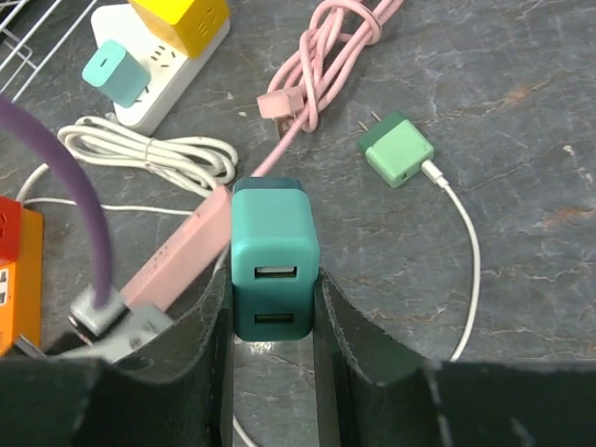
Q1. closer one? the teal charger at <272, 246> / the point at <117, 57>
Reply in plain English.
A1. It's the teal charger at <272, 246>.

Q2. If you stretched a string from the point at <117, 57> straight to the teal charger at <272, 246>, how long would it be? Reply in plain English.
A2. Roughly 309 millimeters.

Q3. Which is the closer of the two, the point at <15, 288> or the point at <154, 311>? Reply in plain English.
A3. The point at <154, 311>, by the look of it.

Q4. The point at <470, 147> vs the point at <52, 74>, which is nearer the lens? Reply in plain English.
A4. The point at <470, 147> sits closer.

